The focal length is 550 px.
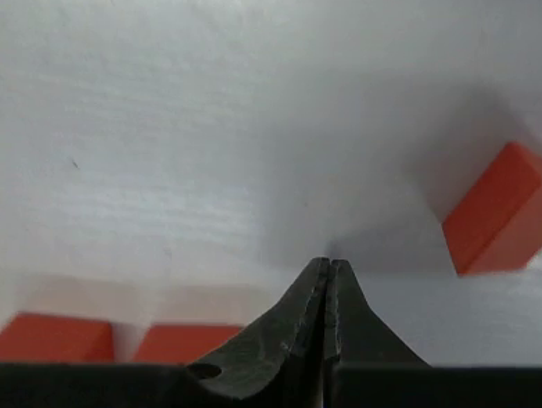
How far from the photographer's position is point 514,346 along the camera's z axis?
159 millimetres

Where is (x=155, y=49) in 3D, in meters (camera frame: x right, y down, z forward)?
(-0.028, -0.038, 0.137)

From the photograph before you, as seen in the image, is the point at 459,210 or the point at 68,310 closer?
the point at 459,210

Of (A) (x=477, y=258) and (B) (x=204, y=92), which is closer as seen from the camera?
(A) (x=477, y=258)

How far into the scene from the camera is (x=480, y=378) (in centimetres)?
3.2

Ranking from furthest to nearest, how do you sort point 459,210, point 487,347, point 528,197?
1. point 487,347
2. point 459,210
3. point 528,197

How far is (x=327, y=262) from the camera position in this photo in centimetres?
13.8

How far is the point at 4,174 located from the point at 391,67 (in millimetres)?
107

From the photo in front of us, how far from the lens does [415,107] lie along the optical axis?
0.13 m

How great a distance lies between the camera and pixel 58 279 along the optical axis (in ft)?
0.56

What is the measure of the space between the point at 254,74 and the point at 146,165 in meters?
0.04

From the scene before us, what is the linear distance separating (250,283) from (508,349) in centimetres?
8.2

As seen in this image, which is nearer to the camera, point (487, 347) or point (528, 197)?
point (528, 197)

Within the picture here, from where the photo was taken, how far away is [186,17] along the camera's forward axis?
0.436 feet

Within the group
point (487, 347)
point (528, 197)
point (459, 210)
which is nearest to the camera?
point (528, 197)

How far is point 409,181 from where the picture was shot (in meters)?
0.14

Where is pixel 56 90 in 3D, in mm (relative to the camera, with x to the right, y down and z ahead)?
(-53, -28, 145)

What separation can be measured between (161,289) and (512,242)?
100mm

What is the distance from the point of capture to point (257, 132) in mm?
142

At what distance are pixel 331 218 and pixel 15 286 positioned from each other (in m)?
0.10

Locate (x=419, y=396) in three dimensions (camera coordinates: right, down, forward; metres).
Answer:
(0.009, 0.011, 0.031)

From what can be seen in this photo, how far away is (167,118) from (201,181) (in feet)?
0.06

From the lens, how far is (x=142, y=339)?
0.575 ft
